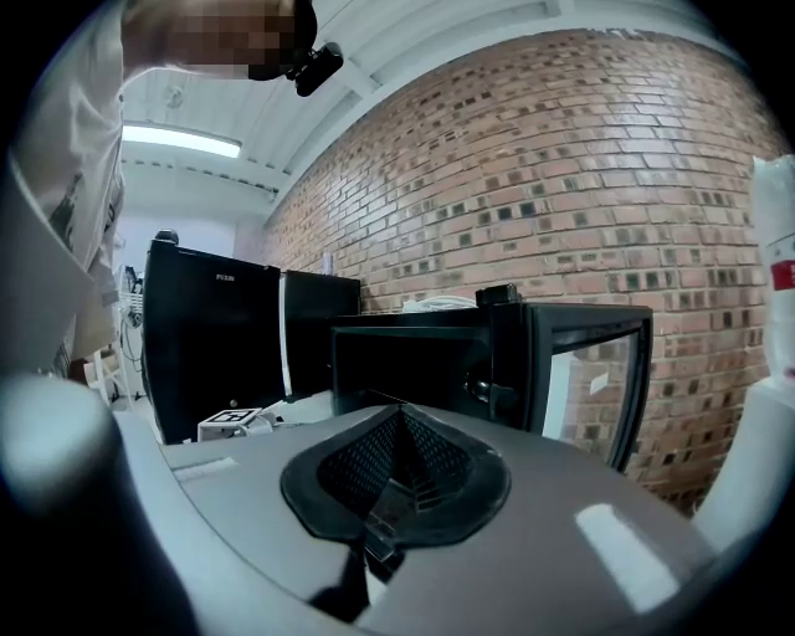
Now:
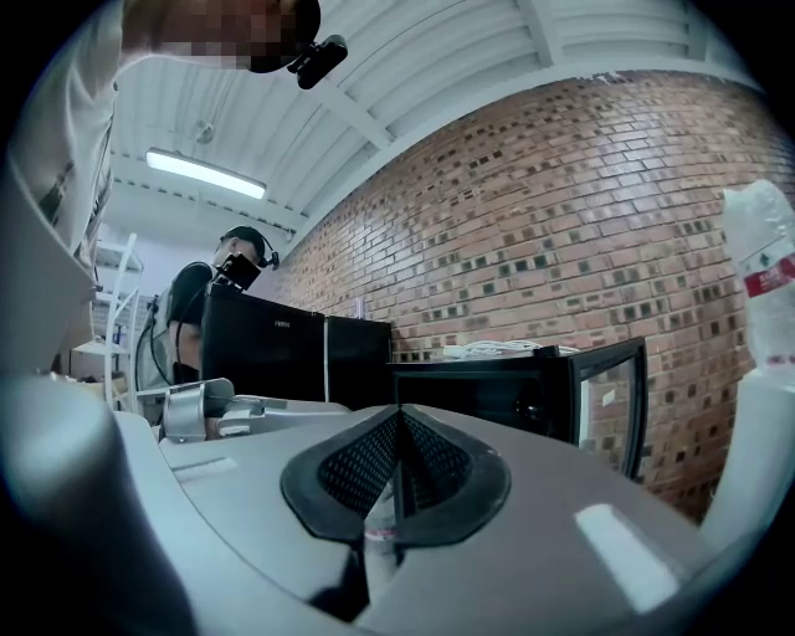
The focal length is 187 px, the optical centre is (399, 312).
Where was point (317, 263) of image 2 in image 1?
[296, 222]
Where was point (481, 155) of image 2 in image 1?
[468, 96]
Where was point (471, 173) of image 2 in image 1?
[455, 114]
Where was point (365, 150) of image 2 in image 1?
[348, 100]
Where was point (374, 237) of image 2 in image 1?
[349, 188]
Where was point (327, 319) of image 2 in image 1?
[284, 274]
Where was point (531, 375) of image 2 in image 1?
[477, 336]
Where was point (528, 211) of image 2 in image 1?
[517, 153]
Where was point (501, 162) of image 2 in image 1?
[489, 102]
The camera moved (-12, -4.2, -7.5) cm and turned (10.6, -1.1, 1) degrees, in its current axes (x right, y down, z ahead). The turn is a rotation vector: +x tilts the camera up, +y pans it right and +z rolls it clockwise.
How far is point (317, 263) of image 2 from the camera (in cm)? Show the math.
Same point in image 1: (296, 222)
Lens distortion: too large to triangulate
Estimated depth ≈ 166.9 cm
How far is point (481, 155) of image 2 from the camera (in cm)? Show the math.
Same point in image 1: (468, 96)
Lens distortion: too large to triangulate
Estimated depth ≈ 74.1 cm
